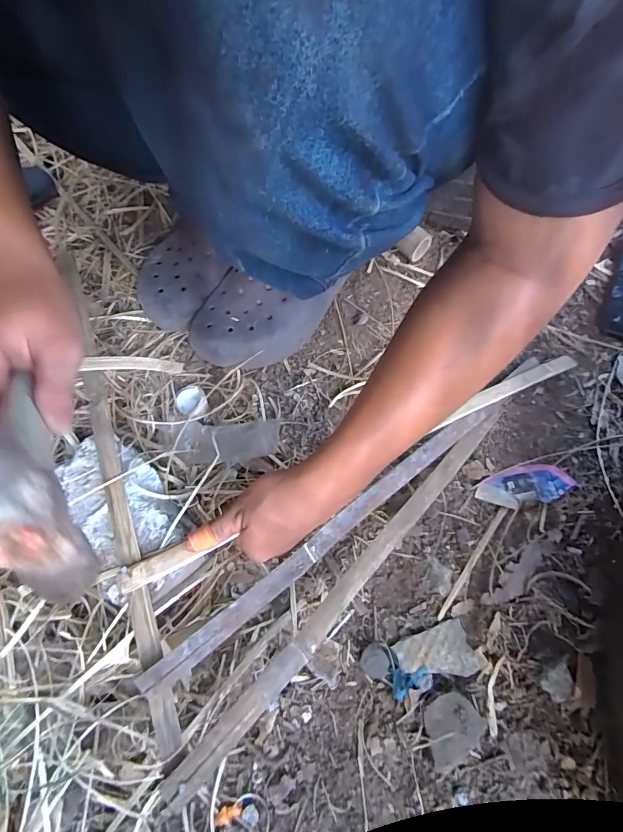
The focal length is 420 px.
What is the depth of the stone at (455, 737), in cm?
34.3
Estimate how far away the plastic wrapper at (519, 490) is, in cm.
42.5
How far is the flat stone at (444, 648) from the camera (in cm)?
36.6
